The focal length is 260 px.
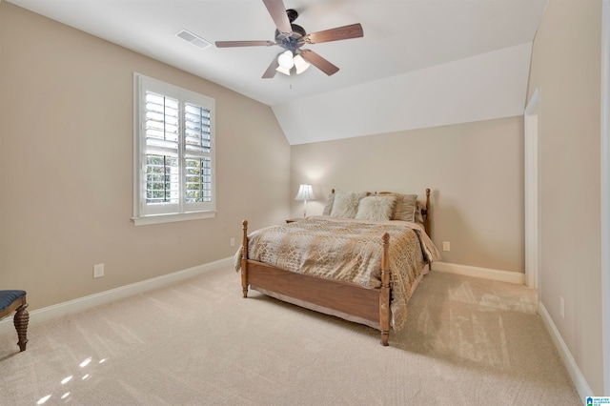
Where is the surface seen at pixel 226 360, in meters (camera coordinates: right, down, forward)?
(-0.53, 1.07, 1.76)

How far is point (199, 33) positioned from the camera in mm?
2516

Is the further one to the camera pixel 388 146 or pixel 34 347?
pixel 388 146

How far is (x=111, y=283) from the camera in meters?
2.71

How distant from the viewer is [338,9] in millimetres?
2176

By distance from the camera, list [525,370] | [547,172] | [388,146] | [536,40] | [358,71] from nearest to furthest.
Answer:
[525,370], [547,172], [536,40], [358,71], [388,146]

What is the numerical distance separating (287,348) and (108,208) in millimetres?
2295

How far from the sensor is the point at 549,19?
2.06 meters

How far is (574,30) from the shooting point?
1.56 meters

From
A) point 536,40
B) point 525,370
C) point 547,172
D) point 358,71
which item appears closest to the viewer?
point 525,370

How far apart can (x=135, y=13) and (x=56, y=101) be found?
41.8 inches

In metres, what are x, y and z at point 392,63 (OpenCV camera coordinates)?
(1.03, -1.65, 3.06)

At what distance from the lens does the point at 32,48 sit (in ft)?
7.27

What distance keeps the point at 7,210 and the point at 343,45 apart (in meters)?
3.33

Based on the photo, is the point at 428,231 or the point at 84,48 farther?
the point at 428,231

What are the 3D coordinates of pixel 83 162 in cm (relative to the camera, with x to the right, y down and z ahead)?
(-214, -39, 250)

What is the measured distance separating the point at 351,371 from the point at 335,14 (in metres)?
2.77

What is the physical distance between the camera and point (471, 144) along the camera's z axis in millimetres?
3486

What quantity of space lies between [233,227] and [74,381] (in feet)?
8.55

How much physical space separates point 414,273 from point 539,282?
1.12m

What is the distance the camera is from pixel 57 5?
7.06 feet

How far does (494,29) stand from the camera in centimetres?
242

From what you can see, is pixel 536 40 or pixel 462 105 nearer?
pixel 536 40
